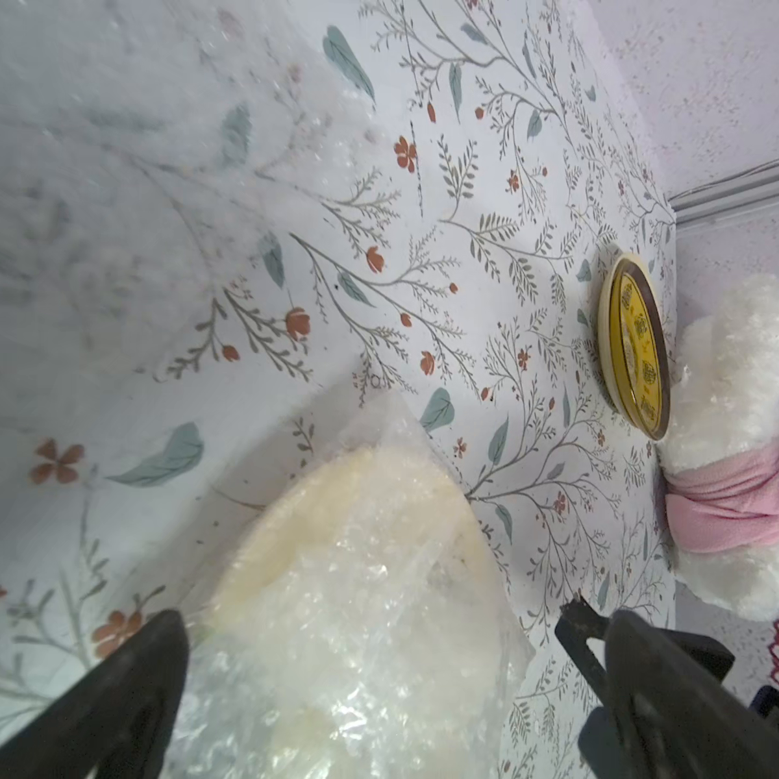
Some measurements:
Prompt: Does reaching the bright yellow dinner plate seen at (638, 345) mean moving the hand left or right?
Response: right

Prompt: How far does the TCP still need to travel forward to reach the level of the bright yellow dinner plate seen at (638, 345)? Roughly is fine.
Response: 0.32 m

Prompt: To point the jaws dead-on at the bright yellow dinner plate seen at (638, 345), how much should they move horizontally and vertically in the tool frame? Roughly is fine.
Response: right: 0.23 m; down: 0.07 m

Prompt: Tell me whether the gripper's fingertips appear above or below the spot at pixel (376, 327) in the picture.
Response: below

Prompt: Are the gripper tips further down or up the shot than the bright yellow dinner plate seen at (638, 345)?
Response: down

